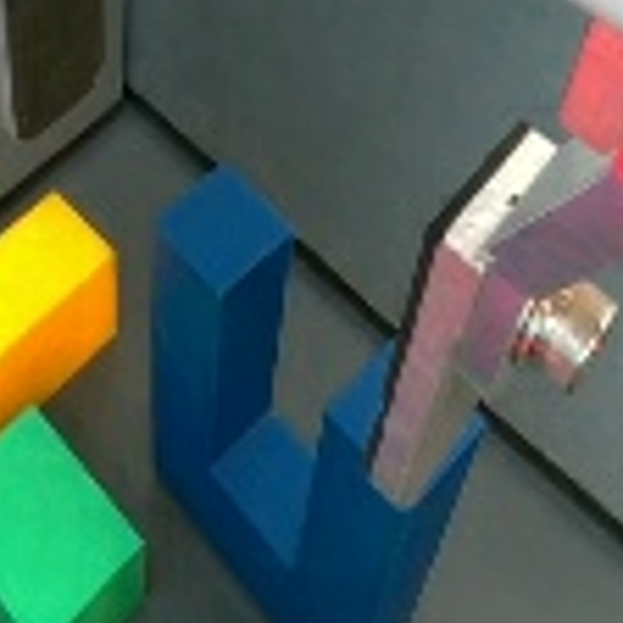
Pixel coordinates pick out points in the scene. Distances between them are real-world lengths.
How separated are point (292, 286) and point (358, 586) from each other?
157 mm

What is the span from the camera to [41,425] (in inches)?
11.69

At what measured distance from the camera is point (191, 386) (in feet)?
0.912

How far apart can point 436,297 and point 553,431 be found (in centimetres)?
24.5

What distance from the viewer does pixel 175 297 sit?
26.4 centimetres

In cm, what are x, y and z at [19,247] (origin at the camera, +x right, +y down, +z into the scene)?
(-11.3, -1.9, 32.9)

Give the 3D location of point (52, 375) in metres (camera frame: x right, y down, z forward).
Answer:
(-0.102, 0.019, 0.335)

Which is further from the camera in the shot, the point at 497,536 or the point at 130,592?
the point at 497,536

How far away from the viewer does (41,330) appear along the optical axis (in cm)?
31.7

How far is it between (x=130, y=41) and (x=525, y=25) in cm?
20.4

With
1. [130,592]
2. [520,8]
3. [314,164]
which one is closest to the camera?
[130,592]

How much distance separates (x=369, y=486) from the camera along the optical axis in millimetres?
228

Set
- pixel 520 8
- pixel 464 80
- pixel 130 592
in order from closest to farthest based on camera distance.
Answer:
pixel 130 592 → pixel 520 8 → pixel 464 80

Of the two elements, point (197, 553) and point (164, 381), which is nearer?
point (164, 381)

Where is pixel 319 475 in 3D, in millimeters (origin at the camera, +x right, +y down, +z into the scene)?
(2, 34, 242)

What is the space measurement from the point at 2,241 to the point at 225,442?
0.112 m

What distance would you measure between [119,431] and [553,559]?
0.167 m

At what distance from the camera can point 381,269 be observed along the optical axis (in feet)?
1.224

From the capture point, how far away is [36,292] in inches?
12.54

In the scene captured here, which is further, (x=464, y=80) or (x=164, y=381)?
(x=464, y=80)

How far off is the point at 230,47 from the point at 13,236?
0.125 m

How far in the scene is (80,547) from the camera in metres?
0.275

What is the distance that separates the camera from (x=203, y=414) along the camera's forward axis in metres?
0.279
